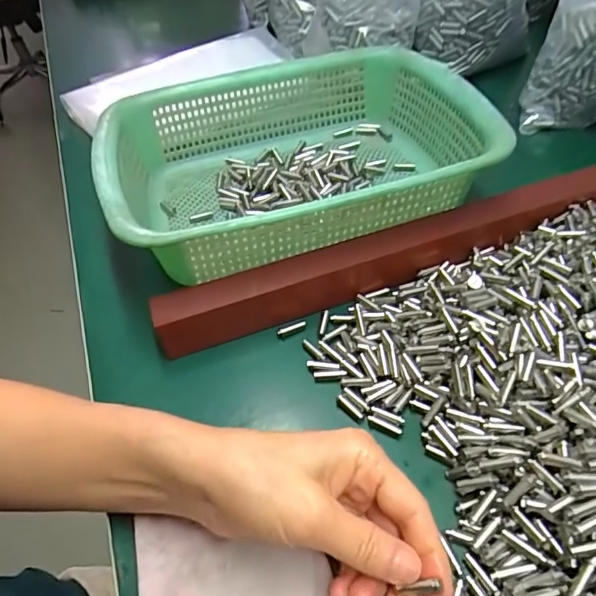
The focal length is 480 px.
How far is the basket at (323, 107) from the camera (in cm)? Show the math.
Opposite edges: (101, 208), (488, 99)
True size ≈ 33.8 cm
Size in the image = √((488 − 101)² + (208 − 99)²) = 402 px
Depth = focal length × true size ÷ size in the image = 480 × 33.8 ÷ 402 = 40.4 cm
